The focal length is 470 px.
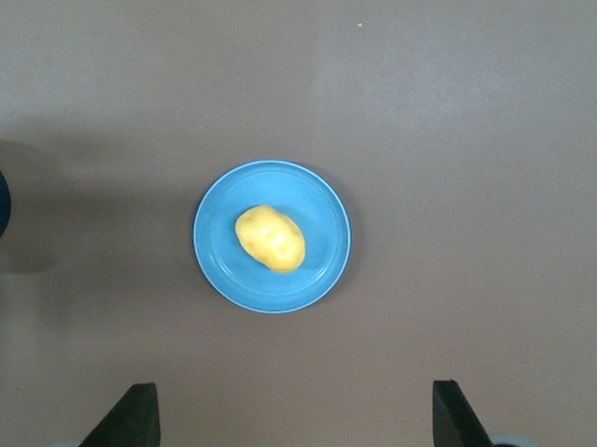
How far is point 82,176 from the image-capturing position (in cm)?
61.2

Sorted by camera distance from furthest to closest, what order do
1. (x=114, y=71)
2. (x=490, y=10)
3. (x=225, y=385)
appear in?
(x=225, y=385)
(x=114, y=71)
(x=490, y=10)

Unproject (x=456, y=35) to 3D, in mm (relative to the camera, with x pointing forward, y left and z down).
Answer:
(542, -189, -225)

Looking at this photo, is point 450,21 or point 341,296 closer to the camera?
point 450,21

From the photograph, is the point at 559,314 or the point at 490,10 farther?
the point at 559,314

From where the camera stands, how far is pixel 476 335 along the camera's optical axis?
610 millimetres

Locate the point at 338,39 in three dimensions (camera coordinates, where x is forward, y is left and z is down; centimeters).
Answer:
(55.4, -4.9, -22.2)

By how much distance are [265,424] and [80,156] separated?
0.44 meters

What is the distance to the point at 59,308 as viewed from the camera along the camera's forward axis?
0.65 meters

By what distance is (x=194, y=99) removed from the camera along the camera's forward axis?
0.58 metres

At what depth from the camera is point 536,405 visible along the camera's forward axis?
2.043 ft

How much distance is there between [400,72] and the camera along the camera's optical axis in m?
0.56

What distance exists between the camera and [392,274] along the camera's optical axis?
1.979ft

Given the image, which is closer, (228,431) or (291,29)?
(291,29)

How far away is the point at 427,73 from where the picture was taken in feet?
1.81

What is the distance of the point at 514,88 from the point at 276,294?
39.3 cm

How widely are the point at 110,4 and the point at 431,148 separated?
0.43m

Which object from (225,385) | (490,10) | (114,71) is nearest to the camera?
(490,10)

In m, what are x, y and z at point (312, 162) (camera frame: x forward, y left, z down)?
(0.584, -0.018, -0.076)

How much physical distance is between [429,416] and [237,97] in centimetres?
49.9

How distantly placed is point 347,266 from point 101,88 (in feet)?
1.25

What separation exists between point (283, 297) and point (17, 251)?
0.36m

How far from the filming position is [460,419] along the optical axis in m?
0.12
